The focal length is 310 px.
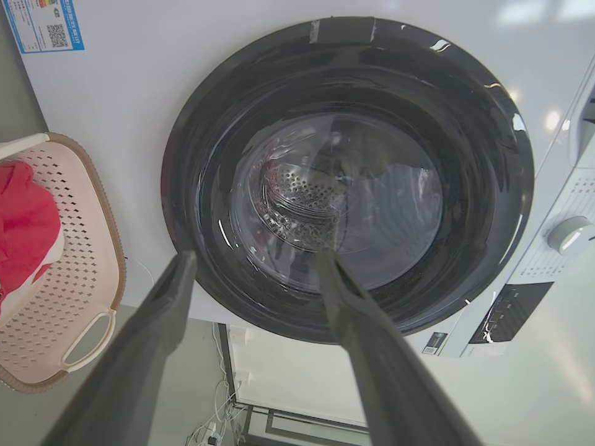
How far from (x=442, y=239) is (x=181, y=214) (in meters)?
0.381

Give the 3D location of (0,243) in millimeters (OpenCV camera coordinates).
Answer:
(-380, 28, 333)

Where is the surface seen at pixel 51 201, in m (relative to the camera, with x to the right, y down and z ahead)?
(-0.368, -0.032, 0.403)

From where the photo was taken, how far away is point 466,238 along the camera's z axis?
423mm

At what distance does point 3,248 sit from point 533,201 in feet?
2.261

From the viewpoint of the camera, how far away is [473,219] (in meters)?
0.408

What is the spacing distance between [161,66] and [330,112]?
0.745 feet

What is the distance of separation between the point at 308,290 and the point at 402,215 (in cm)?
19.9

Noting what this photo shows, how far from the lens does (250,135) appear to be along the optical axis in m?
0.396

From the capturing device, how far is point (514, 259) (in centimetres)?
46.9

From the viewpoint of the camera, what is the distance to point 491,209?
392 mm

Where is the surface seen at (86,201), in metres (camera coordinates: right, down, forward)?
(-0.323, -0.033, 0.422)

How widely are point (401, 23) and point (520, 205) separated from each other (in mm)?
248

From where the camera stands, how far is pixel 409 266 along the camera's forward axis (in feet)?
1.582

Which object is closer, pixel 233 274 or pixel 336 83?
pixel 336 83

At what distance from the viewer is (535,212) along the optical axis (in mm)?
424

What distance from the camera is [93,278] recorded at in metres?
0.477

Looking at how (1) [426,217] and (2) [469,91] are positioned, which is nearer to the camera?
(2) [469,91]

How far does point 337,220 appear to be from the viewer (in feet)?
1.589

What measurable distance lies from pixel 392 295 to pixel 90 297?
49.5cm

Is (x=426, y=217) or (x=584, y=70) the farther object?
(x=426, y=217)
